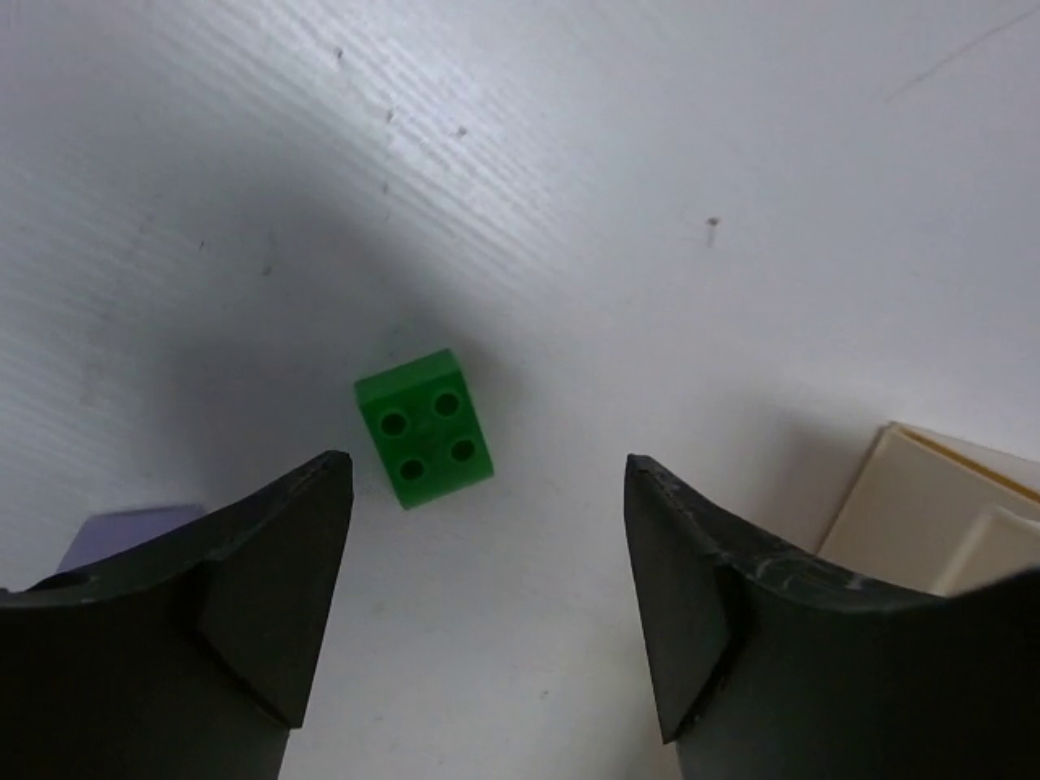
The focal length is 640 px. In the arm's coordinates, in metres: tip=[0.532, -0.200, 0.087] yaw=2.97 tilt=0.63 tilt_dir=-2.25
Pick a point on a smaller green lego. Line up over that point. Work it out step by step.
Smaller green lego: pixel (416, 407)
Spot straight below the gripper: (443, 408)
Error right in the picture: about -0.007 m
Error up in the picture: about 0.001 m
Picture right, in the arm's axes = (cos(yaw), sin(yaw)) = (cos(2.97), sin(2.97)) = (-0.985, 0.171)
Picture up, in the arm's axes = (-sin(yaw), cos(yaw)) = (-0.171, -0.985)
Move = error right * picture right + error up * picture up = -0.007 * (-0.985, 0.171) + 0.001 * (-0.171, -0.985) = (0.007, -0.002) m
Target = tip + move = (0.532, -0.200) + (0.007, -0.002) = (0.539, -0.202) m
Distance to move = sqrt(0.007^2 + (-0.002)^2) = 0.007 m
Already lined up (within 0.02 m)? 0.007 < 0.02, so yes
